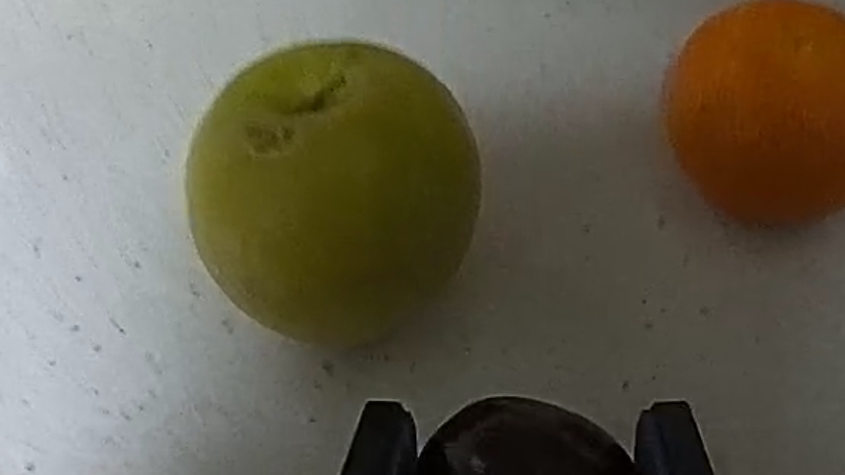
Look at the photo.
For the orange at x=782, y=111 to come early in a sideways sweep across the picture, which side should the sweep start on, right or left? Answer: right
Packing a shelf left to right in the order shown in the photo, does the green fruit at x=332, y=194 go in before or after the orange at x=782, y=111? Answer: before
